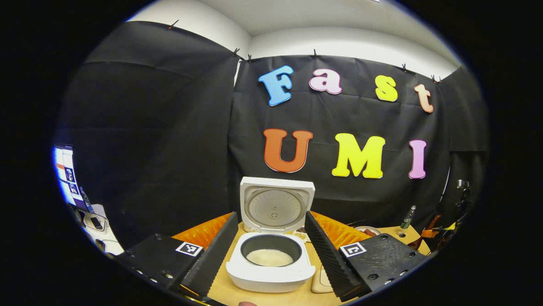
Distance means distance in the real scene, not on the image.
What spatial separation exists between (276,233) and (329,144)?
2.084 feet

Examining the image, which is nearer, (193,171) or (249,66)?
(193,171)

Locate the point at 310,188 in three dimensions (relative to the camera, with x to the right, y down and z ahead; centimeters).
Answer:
(11.3, 11.7, 40.1)

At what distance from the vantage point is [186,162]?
2.381ft

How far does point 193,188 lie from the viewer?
76.3 centimetres

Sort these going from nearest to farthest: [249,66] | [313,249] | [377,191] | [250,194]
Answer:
[250,194]
[313,249]
[377,191]
[249,66]

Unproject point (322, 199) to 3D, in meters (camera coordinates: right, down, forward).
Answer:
(0.310, 0.325, 0.805)

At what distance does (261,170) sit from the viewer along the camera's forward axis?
0.941 metres

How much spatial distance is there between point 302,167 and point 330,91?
58.6 centimetres

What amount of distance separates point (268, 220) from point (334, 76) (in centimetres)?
101.8

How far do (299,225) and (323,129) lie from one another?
64.0 centimetres

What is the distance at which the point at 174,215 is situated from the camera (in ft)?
2.091

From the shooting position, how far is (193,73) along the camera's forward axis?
2.138ft

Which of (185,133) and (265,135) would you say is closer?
(185,133)

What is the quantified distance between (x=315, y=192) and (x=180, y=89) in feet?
3.434

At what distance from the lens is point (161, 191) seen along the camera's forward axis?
23.24 inches

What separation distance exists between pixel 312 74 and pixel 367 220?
117.6cm

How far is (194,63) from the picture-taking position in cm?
62.8

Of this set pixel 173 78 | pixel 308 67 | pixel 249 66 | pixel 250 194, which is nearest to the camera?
pixel 250 194

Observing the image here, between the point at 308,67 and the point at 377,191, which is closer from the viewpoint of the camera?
the point at 377,191

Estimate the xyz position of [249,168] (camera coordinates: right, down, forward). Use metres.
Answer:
(-0.144, 0.115, 0.952)

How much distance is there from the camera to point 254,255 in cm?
40.4

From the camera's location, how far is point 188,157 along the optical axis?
0.737 m
